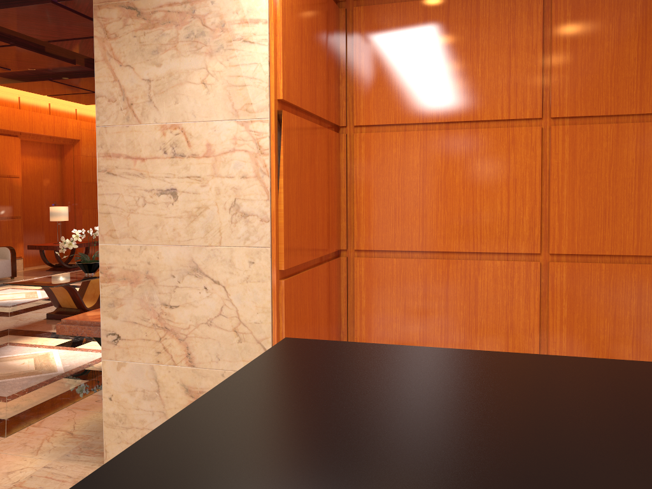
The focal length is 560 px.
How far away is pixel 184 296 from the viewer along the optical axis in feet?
9.05

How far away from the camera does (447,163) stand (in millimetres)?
3476

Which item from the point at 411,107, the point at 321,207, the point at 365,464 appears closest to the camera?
the point at 365,464

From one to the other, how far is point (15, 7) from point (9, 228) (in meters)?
6.63

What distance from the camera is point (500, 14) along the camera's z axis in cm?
335

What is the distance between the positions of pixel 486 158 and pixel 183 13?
1.90m

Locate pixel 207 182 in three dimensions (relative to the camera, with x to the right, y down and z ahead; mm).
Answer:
(-565, -189, 2699)

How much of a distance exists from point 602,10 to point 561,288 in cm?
161

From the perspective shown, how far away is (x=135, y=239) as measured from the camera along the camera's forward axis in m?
2.82

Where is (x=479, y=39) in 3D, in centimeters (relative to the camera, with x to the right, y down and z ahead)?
(92, -110, 339)

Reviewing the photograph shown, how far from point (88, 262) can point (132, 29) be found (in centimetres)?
480

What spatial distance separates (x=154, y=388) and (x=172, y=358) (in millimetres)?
196

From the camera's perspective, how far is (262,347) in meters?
2.66

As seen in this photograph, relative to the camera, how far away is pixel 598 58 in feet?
10.6

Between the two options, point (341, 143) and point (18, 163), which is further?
point (18, 163)

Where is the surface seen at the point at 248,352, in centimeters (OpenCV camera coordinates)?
(-37, 62, 268)

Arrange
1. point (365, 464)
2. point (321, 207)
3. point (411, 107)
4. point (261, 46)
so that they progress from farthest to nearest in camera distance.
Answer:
point (411, 107) > point (321, 207) > point (261, 46) > point (365, 464)

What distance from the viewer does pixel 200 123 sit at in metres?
2.70

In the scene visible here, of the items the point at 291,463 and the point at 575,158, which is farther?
the point at 575,158

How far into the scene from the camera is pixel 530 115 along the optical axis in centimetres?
333

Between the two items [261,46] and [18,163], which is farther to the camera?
[18,163]

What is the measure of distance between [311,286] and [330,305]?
1.43ft

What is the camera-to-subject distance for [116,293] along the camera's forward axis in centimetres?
287
